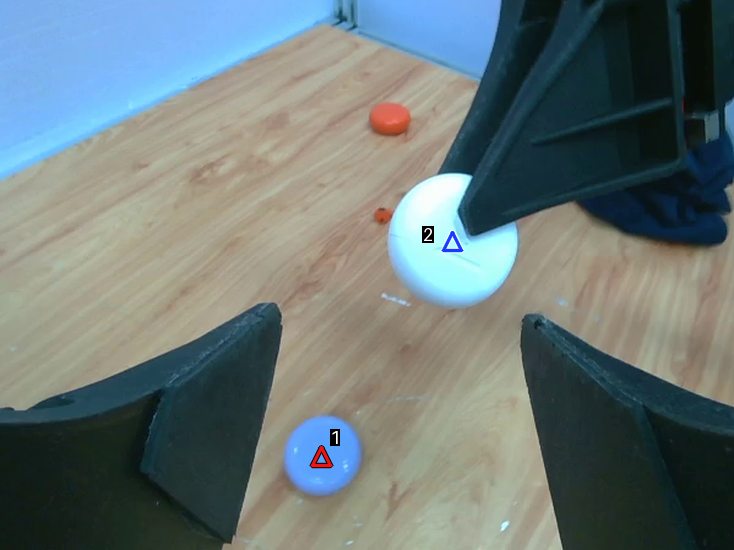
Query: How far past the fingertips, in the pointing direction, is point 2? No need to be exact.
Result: 1 inch
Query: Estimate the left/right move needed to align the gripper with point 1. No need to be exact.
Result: 2 inches left
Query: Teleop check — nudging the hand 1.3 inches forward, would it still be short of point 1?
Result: no
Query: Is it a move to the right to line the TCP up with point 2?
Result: yes
